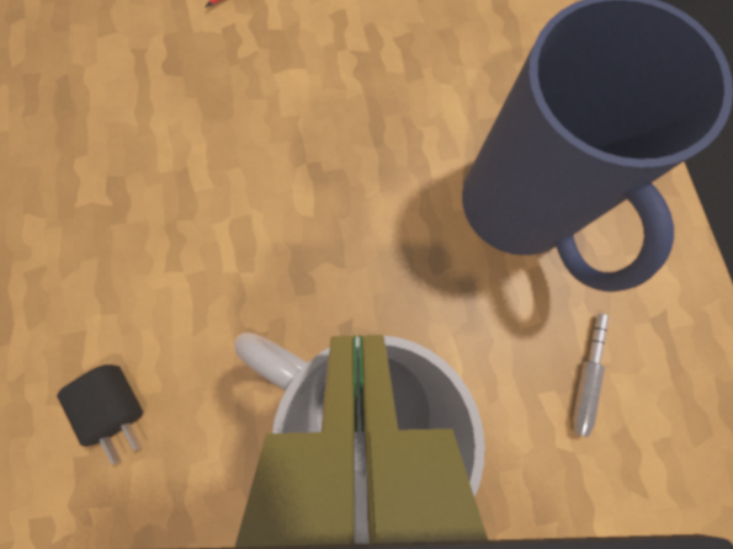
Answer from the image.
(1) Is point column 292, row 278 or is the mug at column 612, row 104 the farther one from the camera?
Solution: Probably point column 292, row 278.
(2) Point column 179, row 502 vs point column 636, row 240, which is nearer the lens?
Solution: Point column 179, row 502, it seems.
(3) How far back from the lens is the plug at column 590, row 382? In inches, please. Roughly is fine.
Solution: Maybe 9 in.
